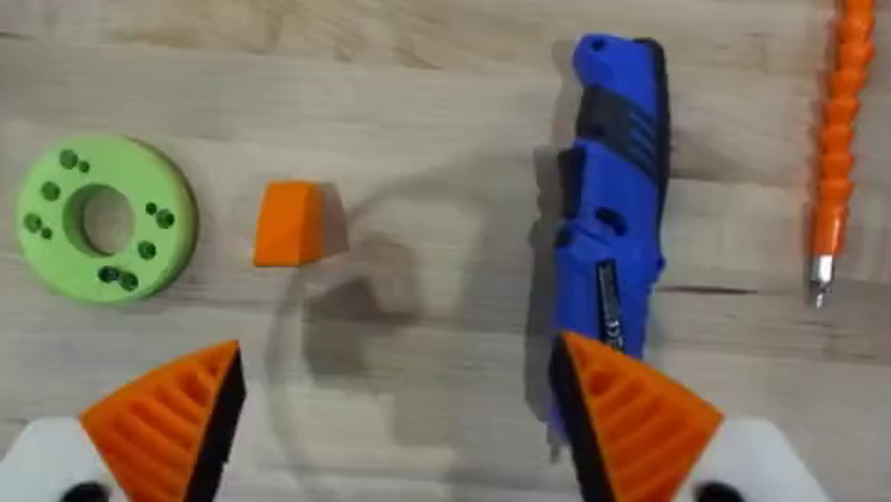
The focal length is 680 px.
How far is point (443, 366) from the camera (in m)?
0.375
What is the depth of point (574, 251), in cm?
33.0
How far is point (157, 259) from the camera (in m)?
0.351
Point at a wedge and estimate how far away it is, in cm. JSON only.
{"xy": [290, 224], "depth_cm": 29.3}
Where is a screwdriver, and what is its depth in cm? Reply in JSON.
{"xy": [613, 194], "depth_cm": 32.5}
